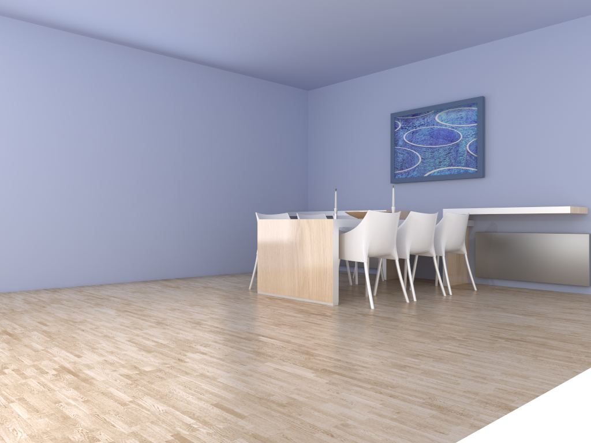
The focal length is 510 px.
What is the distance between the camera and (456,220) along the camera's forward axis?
5019mm

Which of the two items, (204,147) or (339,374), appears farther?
(204,147)

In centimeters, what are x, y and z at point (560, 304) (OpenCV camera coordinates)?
(225, 70, 434)

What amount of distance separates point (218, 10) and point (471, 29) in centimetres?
260

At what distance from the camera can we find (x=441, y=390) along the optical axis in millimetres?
2101

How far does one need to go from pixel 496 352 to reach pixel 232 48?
4554 mm

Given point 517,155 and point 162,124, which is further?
point 162,124

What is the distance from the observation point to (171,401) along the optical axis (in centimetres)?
197

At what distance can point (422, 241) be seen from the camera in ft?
15.3

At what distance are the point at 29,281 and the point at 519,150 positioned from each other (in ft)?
17.2

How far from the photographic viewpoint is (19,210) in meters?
5.09

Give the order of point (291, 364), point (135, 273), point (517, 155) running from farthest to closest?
point (135, 273)
point (517, 155)
point (291, 364)

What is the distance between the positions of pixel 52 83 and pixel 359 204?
4009 mm

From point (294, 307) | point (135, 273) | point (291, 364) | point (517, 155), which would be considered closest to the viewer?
point (291, 364)

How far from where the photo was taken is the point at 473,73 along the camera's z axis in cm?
583

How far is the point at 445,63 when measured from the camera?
6.09m

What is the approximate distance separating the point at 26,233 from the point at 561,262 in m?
5.33

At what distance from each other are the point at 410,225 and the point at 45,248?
12.0 ft

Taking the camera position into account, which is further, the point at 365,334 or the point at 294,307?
the point at 294,307

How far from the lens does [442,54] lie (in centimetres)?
611

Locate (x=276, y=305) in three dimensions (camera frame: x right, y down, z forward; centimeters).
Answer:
(-16, 70, 425)

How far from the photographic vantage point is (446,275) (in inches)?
195

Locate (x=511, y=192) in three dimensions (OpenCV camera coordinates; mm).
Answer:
(2323, -307, 5502)
